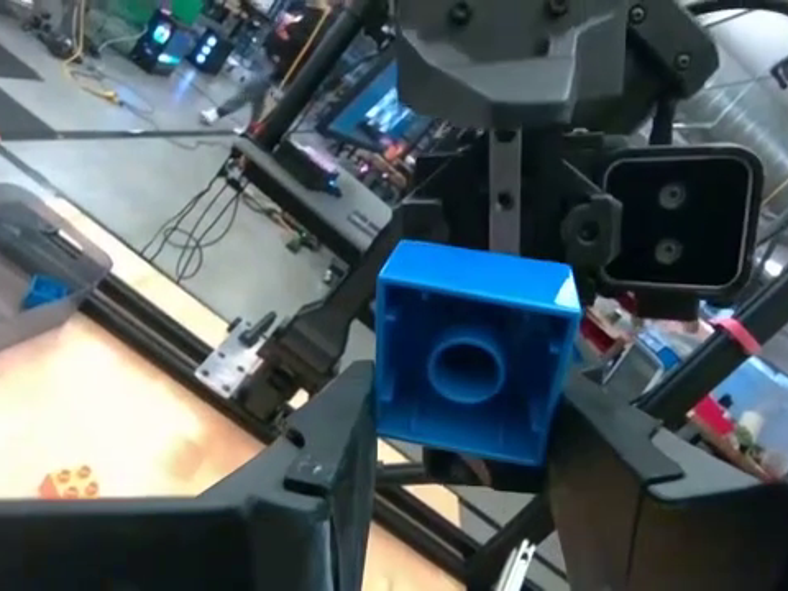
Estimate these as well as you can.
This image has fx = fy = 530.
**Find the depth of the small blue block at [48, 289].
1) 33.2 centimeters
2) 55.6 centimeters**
2

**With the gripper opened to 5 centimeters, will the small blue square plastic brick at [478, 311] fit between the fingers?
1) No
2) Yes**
2

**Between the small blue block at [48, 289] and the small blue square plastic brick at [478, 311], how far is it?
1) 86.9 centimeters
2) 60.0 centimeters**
2

